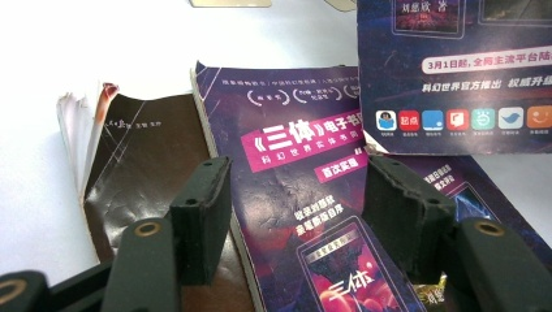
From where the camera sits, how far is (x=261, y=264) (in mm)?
125

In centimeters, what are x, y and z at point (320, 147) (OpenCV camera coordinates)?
(2.8, -0.5, 17.4)

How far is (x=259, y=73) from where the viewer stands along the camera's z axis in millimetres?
198

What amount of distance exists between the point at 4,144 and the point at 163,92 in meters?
0.085

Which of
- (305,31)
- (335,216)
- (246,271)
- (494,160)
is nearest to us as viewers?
(246,271)

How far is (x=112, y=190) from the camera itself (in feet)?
0.424

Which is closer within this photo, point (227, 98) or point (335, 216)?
point (335, 216)

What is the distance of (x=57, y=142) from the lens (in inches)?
5.83

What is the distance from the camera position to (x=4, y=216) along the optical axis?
0.122 metres

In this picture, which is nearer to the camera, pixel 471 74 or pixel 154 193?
pixel 154 193

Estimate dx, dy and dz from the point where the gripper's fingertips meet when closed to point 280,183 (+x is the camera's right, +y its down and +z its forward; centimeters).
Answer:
(-0.7, 0.8, 4.0)

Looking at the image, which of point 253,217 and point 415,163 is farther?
point 415,163

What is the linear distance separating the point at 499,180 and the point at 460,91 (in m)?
0.098

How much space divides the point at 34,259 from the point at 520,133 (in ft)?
0.836

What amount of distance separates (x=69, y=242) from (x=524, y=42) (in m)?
0.254

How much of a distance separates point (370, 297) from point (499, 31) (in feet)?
0.538

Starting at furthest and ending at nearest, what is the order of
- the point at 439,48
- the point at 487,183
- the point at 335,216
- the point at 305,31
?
the point at 305,31 > the point at 487,183 > the point at 439,48 > the point at 335,216

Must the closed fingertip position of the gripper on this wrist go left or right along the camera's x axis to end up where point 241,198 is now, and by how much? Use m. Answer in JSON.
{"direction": "left", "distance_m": 0.027}

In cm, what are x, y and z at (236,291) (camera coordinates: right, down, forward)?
(-1.8, 6.0, 12.4)

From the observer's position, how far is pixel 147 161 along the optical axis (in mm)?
146

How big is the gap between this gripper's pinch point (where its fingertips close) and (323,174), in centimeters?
5.3

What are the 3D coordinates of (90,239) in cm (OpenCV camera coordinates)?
(-7.6, 3.4, 11.5)

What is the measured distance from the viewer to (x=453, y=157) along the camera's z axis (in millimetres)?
200

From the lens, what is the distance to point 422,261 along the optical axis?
71 mm

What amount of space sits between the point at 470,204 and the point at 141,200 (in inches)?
7.64

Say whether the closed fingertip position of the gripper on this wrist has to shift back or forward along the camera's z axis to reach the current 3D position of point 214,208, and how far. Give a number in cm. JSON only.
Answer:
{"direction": "back", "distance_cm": 3.7}

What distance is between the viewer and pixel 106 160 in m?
0.134
